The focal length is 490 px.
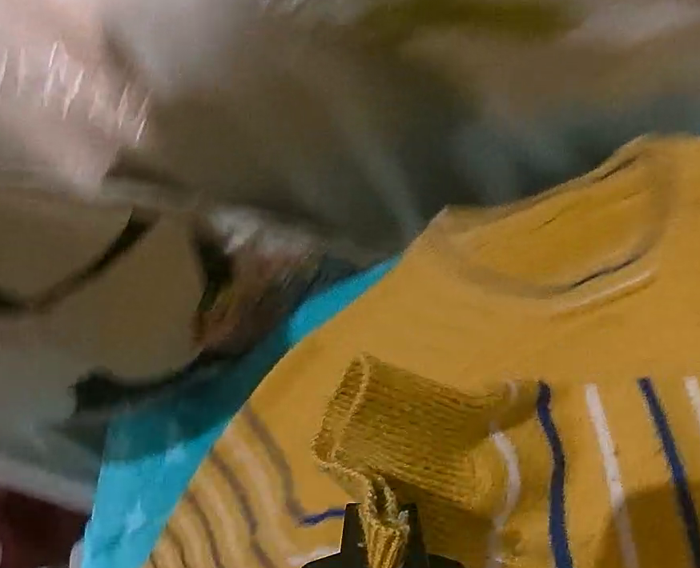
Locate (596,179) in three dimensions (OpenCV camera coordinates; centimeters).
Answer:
(12.3, -5.9, 22.6)

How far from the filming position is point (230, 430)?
0.338 m

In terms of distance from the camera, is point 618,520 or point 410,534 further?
point 618,520

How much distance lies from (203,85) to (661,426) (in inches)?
11.25

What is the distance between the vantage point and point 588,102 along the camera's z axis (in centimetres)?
21.1

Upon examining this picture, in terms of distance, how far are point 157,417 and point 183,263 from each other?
25.4 centimetres

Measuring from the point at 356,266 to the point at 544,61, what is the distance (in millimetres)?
207

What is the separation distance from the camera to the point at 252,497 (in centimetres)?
29.3

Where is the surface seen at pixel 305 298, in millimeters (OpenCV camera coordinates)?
(-32, 11, 360)

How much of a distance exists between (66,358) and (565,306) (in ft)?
1.032

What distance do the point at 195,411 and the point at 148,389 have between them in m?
0.059

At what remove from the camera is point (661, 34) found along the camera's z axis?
0.159m

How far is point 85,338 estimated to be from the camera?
0.963ft

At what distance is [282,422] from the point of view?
0.307 metres

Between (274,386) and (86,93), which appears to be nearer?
(86,93)

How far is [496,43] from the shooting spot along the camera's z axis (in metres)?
0.193

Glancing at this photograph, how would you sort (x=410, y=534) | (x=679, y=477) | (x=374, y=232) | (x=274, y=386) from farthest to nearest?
(x=374, y=232), (x=274, y=386), (x=679, y=477), (x=410, y=534)

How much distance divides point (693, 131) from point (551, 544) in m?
0.213

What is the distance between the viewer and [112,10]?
22.3 centimetres

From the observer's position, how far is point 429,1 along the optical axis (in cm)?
17.9

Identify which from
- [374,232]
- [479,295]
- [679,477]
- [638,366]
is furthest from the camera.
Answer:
[374,232]

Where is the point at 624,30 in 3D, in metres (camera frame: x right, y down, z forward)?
(0.110, -0.114, 0.164)

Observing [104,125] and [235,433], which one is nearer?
[104,125]
